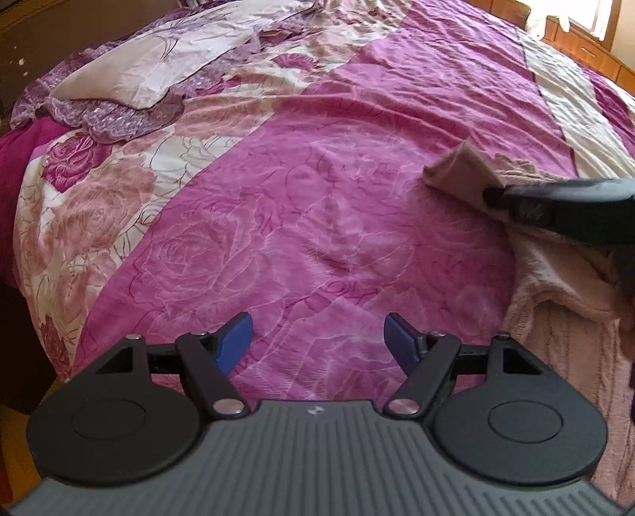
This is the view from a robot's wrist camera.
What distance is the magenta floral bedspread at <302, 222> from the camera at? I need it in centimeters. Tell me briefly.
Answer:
Around 22.6 cm.
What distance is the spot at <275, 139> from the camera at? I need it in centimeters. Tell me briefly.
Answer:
Around 30.2 cm.
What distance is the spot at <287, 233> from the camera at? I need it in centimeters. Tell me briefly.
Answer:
Around 21.9 cm.
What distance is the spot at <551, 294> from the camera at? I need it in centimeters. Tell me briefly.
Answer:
Around 16.6 cm.
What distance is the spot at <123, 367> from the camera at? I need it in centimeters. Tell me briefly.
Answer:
Around 7.7 cm.
